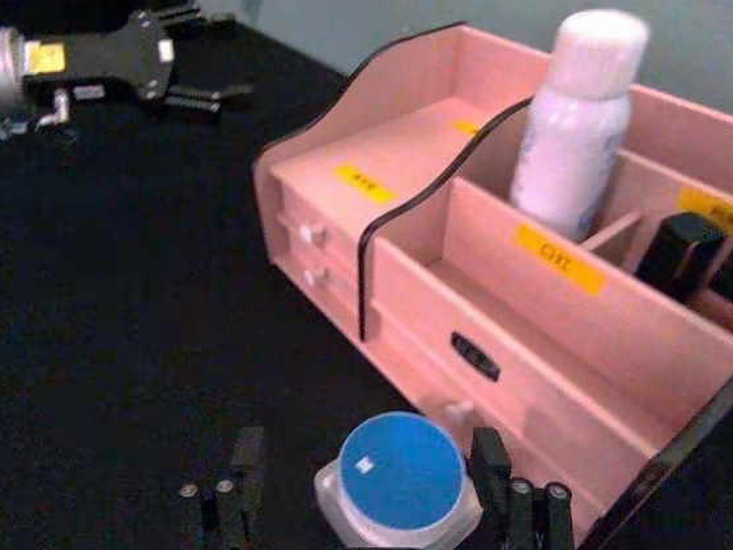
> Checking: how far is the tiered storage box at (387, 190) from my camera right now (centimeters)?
Around 32.1 centimeters.
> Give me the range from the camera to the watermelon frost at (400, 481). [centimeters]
Close to 21.4 centimeters.
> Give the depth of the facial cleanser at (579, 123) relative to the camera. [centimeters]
About 23.1 centimeters from the camera.
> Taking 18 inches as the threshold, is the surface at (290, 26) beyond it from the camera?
Yep.
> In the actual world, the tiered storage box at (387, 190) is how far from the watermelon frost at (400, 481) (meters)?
Around 0.176 meters, point to point.
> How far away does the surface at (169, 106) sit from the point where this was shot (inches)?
Roughly 13.6 inches.
